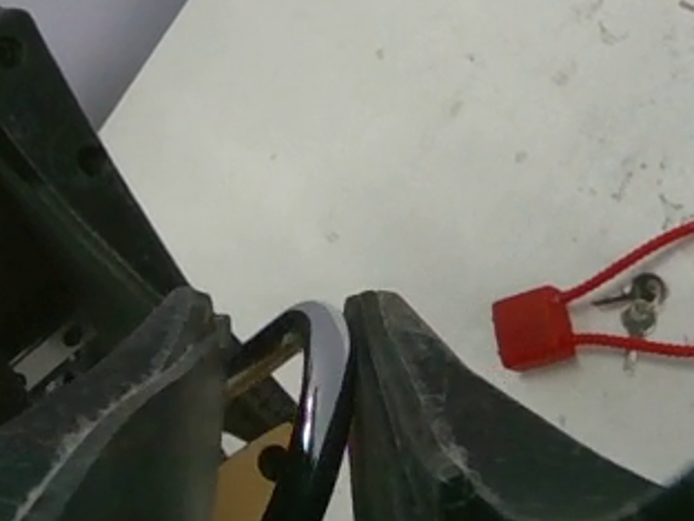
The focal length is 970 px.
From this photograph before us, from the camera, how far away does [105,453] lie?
0.273 feet

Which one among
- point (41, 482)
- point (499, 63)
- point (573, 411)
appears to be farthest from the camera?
point (499, 63)

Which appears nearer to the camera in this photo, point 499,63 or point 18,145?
point 18,145

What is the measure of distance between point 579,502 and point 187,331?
0.277ft

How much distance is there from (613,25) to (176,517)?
449 mm

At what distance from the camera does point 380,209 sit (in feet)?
1.836

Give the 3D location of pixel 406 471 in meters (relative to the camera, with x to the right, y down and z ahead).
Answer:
(0.005, 0.018, 0.087)

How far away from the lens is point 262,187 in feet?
2.069

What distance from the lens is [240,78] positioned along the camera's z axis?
68.3 centimetres

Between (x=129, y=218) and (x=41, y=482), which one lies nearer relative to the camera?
(x=41, y=482)

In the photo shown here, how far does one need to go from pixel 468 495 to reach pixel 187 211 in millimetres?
617

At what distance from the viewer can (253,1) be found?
0.703 metres

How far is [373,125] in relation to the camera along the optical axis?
58.2cm

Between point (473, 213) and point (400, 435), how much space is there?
42.9 cm

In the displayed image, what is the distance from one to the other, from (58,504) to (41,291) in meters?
0.180

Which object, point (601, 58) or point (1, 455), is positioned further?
point (601, 58)

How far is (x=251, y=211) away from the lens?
24.79 inches

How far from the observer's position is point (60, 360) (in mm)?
244

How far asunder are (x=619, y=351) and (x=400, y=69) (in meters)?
0.231

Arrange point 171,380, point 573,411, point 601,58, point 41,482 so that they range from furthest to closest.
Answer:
point 601,58 → point 573,411 → point 171,380 → point 41,482

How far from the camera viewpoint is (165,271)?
22.2cm

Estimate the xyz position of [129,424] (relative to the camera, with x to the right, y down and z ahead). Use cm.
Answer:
(-2.0, 1.5, 9.0)

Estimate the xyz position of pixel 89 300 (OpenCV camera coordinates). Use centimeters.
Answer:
(-6.3, 1.0, 23.6)
